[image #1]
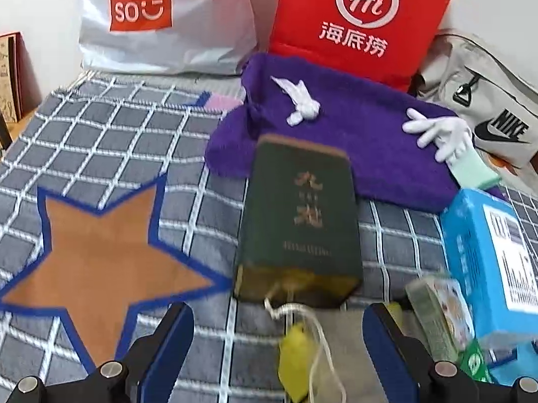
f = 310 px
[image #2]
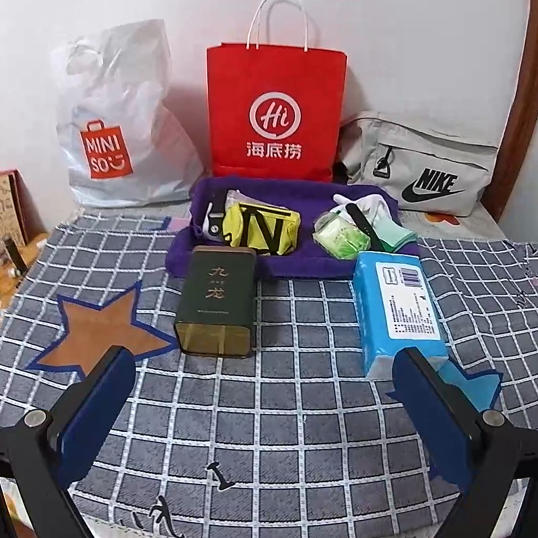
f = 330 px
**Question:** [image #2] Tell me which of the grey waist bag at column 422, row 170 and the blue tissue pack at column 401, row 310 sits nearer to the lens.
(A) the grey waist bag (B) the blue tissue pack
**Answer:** B

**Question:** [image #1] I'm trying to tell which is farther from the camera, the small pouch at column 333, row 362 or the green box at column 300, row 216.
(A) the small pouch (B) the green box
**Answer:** B

